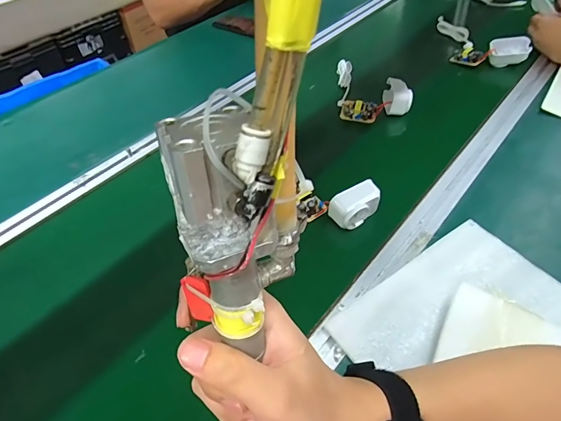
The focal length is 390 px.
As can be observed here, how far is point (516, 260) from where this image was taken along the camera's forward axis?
1.515ft

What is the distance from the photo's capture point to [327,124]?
75.3cm

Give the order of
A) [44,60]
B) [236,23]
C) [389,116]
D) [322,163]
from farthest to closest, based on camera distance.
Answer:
[44,60]
[236,23]
[322,163]
[389,116]

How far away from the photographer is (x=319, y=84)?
787mm

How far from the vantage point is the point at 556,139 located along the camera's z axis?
61.7cm

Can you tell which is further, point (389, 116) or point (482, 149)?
point (389, 116)

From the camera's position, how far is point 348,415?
234 millimetres

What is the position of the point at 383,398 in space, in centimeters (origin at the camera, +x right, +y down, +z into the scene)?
(6.6, 12.0, 25.1)

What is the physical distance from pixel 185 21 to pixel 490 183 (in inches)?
38.55

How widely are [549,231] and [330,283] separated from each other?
0.979 ft

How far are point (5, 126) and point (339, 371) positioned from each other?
2.485ft

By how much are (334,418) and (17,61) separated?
259.6 centimetres

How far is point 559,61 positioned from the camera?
31.60 inches

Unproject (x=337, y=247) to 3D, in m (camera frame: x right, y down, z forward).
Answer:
(0.079, 0.052, 0.542)

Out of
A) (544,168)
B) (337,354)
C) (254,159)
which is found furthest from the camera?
(544,168)

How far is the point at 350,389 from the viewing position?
24.9 centimetres

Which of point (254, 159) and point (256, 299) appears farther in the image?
point (256, 299)

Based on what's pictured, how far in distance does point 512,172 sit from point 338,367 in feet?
1.30

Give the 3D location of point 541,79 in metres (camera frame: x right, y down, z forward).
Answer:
(0.511, -0.257, 0.767)

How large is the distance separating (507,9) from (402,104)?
625 millimetres

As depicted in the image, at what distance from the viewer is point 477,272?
455 millimetres

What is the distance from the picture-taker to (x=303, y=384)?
21.5 cm

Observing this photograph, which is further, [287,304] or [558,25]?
[558,25]
